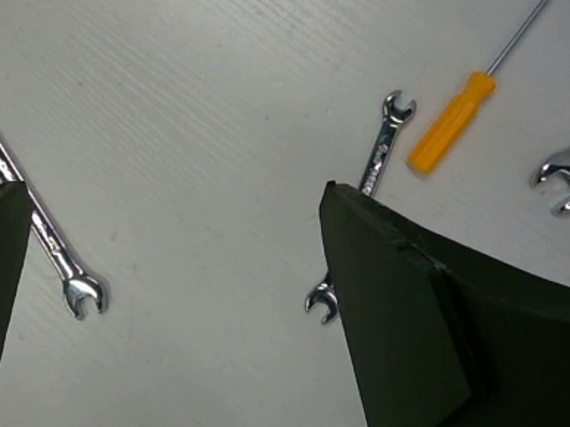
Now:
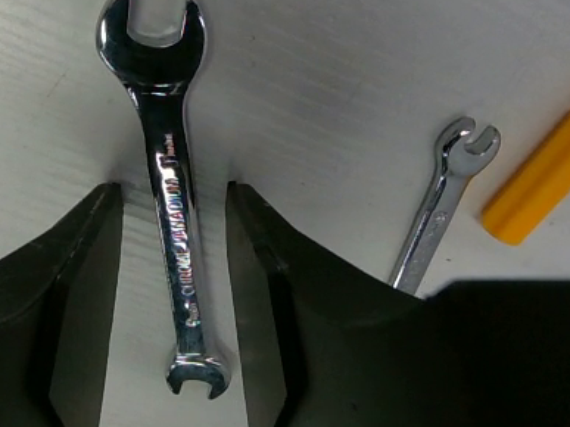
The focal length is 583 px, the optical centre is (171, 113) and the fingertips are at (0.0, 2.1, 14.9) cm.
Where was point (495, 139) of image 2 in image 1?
[412, 106]
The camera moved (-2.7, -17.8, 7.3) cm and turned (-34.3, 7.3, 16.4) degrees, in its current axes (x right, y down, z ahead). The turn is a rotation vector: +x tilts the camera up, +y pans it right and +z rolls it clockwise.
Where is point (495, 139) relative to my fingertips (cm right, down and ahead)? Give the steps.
In image 1: (412, 106)
Lens distortion: small
With the camera's turn undone = (412, 106) rotated by (34.3, -7.3, -16.4) degrees = (305, -360)
Parallax in y = -360 - 139 = -499 px
Pixels from centre = -360 - 113 = -473 px
Depth = (focal length × move down - pixels from centre × move ahead) / parallax = (583 × (-17.8) - (-473) × 7.3) / (-499) = (-10377.4 - (-3452.9)) / (-499) = -6924.5 / (-499) = 13.9 cm
Right of the camera = (x - centre x) × depth / focal length = (495 - 171) × 13.9 / 583 = 7.7 cm
Down from the camera = (y - centre y) × depth / focal length = (139 - 113) × 13.9 / 583 = 0.6 cm
From the fingertips = (right, down, depth) - fingertips = (7.7, 0.6, 13.9) - (0.0, 2.1, 14.9) = (7.7, -1.5, -1.0) cm
Would closing now pinch that exact spot? no
